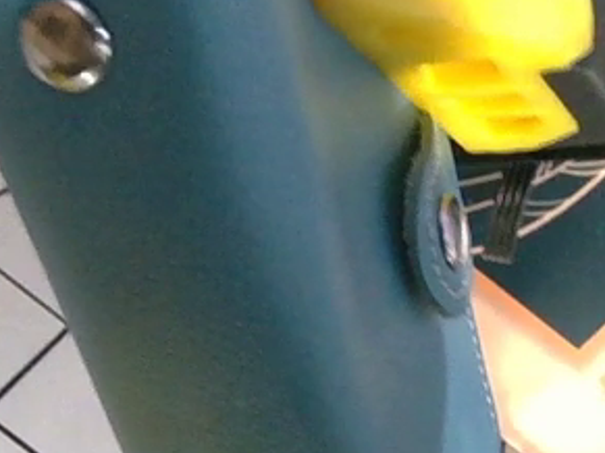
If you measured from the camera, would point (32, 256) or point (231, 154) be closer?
point (231, 154)
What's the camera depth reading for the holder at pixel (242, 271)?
around 6.8cm
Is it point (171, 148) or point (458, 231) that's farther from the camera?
point (458, 231)
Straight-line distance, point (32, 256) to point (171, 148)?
around 49.5cm
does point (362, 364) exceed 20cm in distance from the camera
no
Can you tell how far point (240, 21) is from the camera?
around 6.4cm
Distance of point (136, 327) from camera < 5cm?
no
